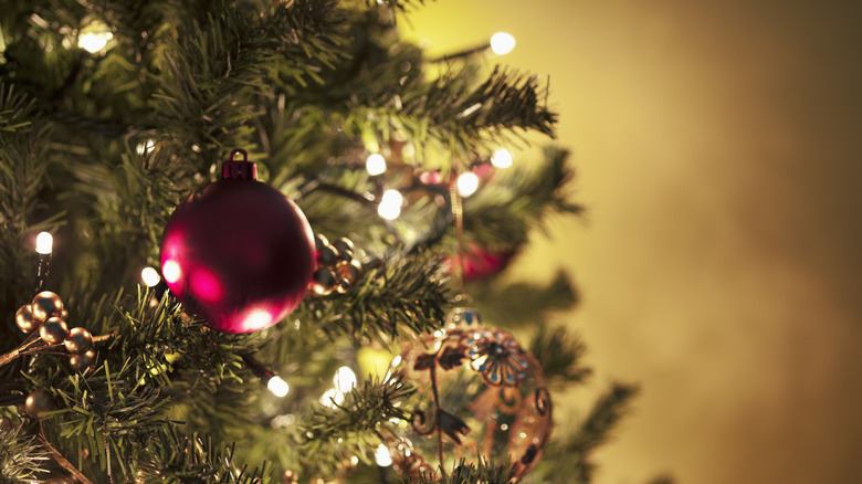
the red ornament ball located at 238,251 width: 60 millimetres
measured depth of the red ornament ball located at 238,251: 342 millimetres
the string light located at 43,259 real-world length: 24 millimetres
